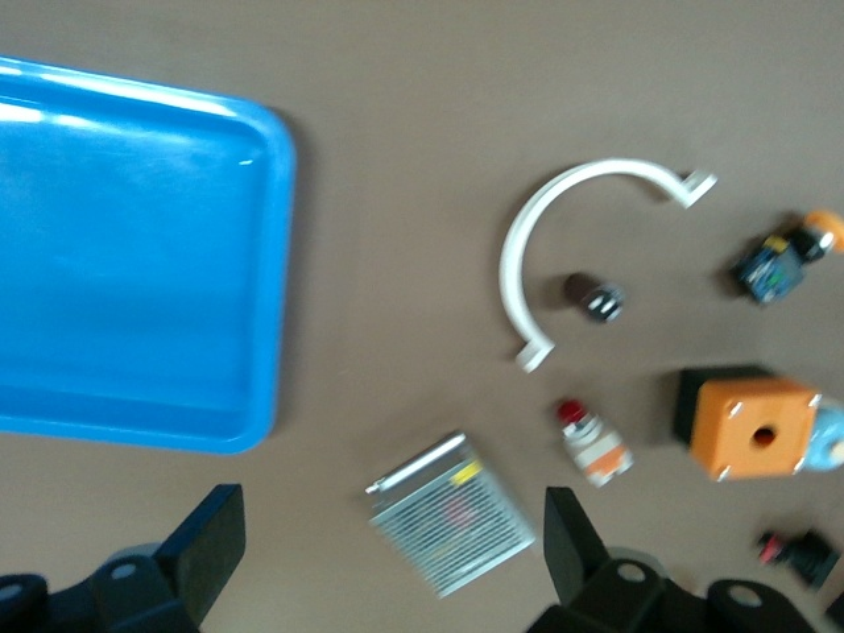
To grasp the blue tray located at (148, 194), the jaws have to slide left.
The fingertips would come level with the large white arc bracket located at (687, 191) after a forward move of 222 millimeters.
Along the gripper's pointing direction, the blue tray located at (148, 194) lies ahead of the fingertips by 218 millimeters.
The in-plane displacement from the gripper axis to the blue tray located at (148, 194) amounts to 192 millimeters to the left and 137 millimeters up.
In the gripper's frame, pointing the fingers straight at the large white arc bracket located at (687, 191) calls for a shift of 202 millimeters to the right and 139 millimeters up.
